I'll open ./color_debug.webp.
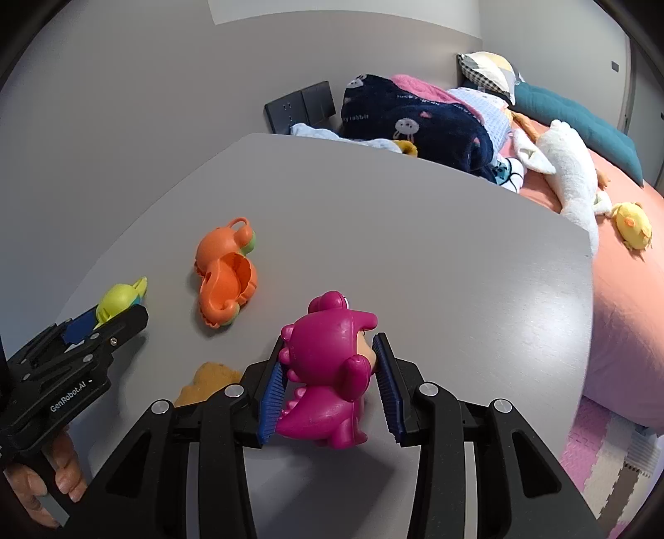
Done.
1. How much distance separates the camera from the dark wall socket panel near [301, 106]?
I'd estimate 40.8cm.
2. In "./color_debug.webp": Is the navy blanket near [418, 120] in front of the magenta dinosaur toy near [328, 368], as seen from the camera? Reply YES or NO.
NO
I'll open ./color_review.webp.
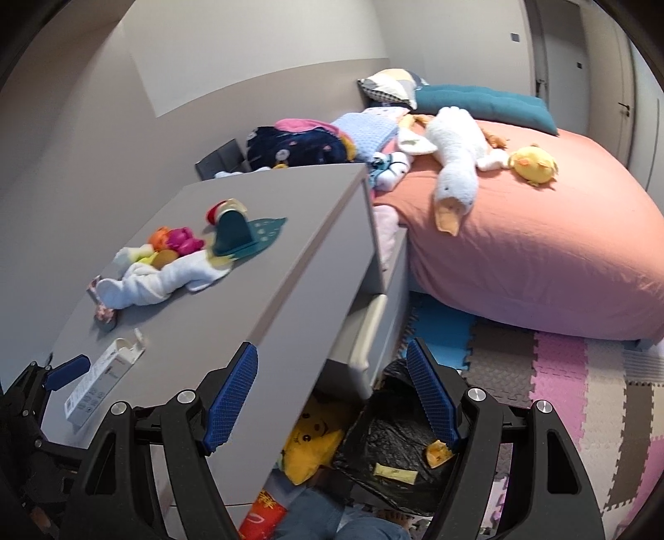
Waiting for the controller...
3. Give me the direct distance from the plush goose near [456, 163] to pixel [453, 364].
About 70.9cm, straight-line.
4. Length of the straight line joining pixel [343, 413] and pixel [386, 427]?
approx 15.2cm
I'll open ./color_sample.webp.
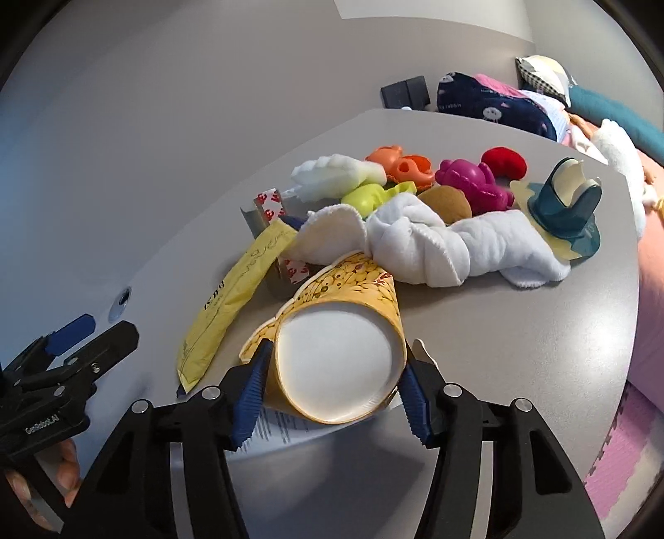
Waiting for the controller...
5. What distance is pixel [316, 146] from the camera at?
37.0cm, roughly.
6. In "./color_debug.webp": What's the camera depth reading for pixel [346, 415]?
9.0cm from the camera.
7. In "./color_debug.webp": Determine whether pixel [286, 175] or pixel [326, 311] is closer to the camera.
Pixel [326, 311], by the look of it.
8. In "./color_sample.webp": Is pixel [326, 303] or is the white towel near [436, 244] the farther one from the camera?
It would be the white towel near [436, 244].
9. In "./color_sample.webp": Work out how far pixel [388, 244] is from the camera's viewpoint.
12.8cm or so.
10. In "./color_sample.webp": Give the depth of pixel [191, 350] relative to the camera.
It's roughly 14.8cm from the lens.
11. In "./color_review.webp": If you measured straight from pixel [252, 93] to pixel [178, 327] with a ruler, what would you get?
Close to 83.1cm.
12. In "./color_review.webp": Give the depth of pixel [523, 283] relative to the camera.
That's 65.8cm.
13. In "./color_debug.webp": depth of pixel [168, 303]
The camera is 17.7cm from pixel [168, 303].
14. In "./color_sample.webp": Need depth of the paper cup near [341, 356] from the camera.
9.2cm.
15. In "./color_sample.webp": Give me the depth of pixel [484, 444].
Estimated at 8.7cm.
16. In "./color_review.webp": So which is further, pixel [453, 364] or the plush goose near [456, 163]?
Pixel [453, 364] is further away.
